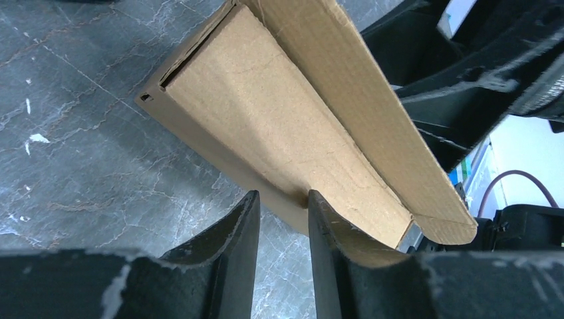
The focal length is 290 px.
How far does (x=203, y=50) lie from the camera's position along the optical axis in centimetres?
11.0

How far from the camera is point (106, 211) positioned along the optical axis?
0.170 meters

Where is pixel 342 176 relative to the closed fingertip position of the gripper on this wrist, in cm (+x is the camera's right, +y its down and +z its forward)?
(3.3, -1.0, 0.8)

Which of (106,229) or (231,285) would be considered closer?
(231,285)

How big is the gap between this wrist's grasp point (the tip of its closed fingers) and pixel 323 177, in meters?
0.023

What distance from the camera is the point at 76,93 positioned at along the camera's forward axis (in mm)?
163

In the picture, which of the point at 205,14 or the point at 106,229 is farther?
the point at 205,14

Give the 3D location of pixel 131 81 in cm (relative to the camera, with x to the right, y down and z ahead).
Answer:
(-9.8, -5.0, 18.1)

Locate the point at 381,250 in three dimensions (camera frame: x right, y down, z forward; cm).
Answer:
(2.4, 2.3, 7.2)

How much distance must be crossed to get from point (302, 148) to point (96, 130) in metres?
0.124

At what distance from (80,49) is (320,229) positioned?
172 mm

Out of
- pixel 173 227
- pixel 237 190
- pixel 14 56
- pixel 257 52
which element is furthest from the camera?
pixel 237 190

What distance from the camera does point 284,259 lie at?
0.836 feet

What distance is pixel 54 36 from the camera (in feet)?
0.516

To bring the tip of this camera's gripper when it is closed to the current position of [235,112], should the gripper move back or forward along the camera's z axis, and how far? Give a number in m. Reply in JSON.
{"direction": "back", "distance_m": 0.028}

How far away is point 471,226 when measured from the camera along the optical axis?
0.579ft

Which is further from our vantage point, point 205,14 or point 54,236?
point 205,14

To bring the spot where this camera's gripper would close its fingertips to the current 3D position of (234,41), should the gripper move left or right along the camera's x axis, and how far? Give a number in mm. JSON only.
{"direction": "left", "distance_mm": 19}

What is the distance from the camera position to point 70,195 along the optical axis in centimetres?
16.0

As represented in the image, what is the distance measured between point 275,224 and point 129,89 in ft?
0.497

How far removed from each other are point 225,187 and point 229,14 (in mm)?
134

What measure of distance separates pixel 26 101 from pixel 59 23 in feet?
0.155

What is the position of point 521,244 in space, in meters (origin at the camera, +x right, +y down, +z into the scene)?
(0.280, 0.100, 0.340)

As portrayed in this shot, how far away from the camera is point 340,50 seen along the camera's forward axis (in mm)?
118

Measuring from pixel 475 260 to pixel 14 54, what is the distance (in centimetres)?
20.8

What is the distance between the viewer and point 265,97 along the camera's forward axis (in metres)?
0.126

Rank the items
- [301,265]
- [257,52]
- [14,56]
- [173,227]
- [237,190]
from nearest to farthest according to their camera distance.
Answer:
[257,52], [14,56], [173,227], [237,190], [301,265]
